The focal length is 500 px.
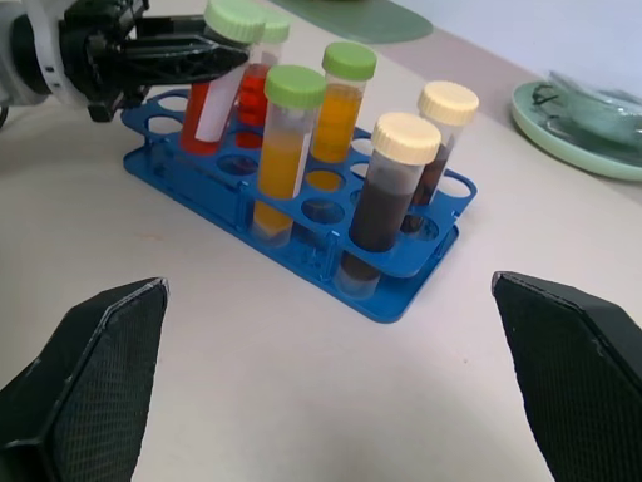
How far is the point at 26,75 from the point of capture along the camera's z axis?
291mm

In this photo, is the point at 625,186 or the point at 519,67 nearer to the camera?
the point at 625,186

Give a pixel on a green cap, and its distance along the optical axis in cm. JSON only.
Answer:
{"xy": [235, 18], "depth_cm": 30.9}

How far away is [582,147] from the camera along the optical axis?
1.786 feet

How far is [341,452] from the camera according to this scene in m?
0.238

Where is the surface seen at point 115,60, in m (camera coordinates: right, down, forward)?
(-0.120, -0.105, 0.284)

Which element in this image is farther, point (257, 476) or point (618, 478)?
point (257, 476)

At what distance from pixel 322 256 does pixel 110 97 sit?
16.7 centimetres

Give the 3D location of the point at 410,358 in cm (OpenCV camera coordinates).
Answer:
(5.2, 6.9, 29.2)

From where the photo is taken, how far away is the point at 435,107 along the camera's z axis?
304 millimetres

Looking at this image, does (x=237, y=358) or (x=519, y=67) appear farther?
(x=519, y=67)

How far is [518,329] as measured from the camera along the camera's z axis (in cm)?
9.4

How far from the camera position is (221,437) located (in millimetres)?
230

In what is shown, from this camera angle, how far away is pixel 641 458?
6.3 centimetres

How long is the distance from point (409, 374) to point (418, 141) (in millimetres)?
129

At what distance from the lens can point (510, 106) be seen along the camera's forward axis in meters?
0.614

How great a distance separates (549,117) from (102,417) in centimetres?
60.4

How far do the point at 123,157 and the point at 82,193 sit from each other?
0.151ft
